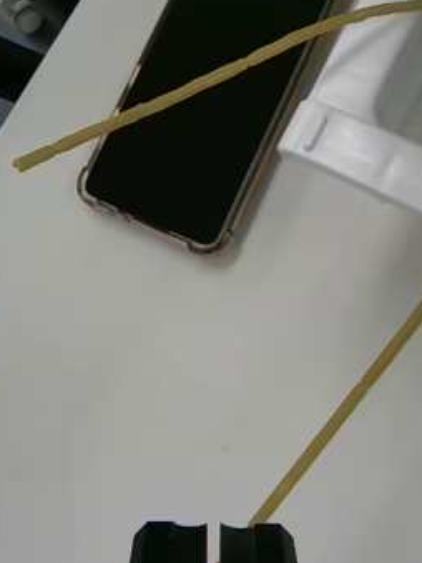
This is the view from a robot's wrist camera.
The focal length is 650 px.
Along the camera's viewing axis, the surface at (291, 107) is 28 cm out.
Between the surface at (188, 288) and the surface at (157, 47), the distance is 12 cm.
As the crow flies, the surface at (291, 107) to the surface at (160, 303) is 11 cm.
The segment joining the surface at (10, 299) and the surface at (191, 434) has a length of 11 cm.
